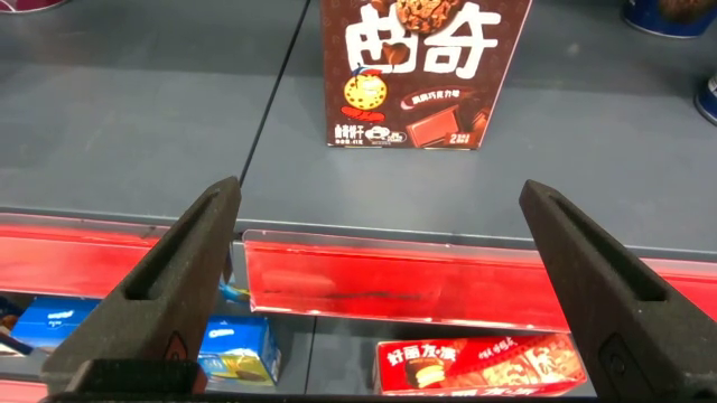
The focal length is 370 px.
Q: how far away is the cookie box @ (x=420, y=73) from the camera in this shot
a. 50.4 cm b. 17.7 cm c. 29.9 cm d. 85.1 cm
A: b. 17.7 cm
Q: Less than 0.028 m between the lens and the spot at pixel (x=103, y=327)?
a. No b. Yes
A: a. No
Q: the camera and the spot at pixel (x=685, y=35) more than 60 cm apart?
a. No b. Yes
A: a. No
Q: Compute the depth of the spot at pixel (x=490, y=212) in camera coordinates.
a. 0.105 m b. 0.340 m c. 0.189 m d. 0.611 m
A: c. 0.189 m
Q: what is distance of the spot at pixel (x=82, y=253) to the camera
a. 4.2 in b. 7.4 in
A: b. 7.4 in
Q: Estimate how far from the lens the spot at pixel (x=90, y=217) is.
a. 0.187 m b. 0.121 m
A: a. 0.187 m
